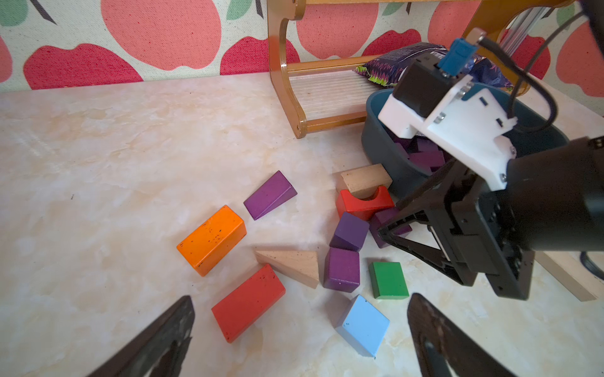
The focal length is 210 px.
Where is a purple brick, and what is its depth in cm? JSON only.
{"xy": [277, 190], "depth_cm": 25.4}
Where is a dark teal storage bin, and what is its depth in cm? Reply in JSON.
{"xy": [407, 176], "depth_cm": 23.9}
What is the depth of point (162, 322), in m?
0.08
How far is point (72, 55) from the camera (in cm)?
37.4
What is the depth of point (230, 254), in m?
0.23
